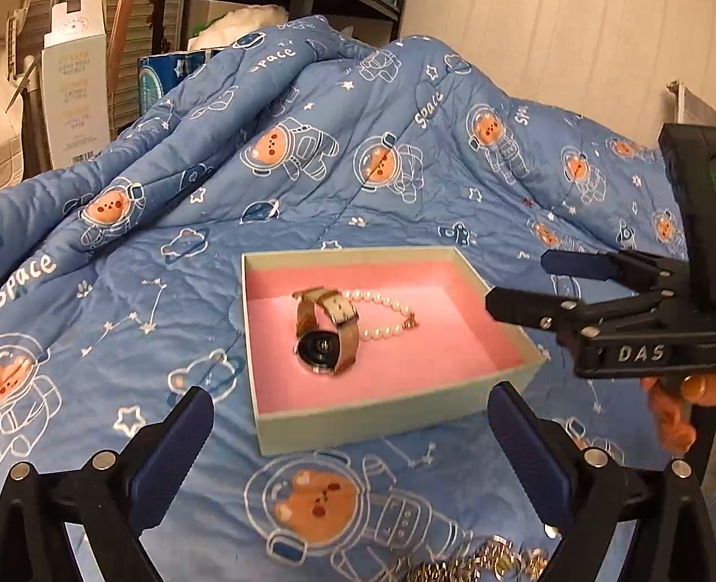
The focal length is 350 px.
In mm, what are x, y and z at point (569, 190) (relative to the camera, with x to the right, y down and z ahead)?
(360, -169, 498)

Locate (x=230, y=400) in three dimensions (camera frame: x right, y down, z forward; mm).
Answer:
(-84, 73, 214)

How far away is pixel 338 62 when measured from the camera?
0.43 metres

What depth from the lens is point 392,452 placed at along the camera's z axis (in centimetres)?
20.5

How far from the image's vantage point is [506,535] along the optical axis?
164 mm

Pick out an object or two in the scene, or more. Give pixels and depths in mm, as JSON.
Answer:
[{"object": "open box", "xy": [398, 419], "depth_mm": 202}, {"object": "blue quilt", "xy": [137, 257], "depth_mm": 295}]

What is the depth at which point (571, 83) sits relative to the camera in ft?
3.23

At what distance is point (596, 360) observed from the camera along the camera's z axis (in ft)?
0.36

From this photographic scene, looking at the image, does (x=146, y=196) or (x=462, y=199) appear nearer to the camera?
(x=146, y=196)

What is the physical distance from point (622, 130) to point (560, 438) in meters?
1.53

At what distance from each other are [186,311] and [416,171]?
0.34 metres

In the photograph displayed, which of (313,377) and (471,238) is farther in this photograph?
(471,238)

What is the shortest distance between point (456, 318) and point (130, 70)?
1665mm

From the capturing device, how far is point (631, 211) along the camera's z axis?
1.602ft

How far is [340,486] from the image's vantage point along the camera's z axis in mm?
180

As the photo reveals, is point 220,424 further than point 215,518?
Yes

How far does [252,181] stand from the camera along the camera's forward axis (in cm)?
37.7

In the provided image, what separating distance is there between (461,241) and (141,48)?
168.1 cm
